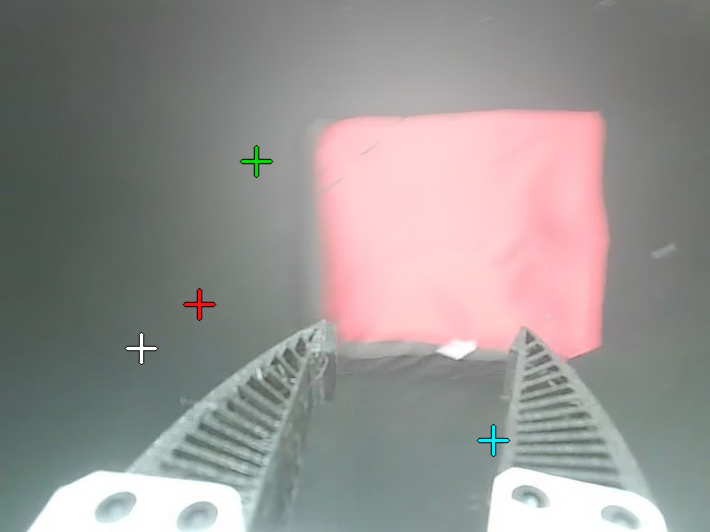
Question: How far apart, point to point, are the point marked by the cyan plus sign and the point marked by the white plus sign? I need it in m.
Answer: ~0.228 metres

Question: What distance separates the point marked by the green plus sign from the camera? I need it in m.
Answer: ~0.335 metres

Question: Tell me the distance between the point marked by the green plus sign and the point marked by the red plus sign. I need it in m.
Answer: ~0.102 metres

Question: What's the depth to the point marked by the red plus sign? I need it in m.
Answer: ~0.312 metres

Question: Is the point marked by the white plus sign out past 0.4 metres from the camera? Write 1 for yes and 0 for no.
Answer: 0

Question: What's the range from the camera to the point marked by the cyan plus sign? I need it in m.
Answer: ~0.326 metres

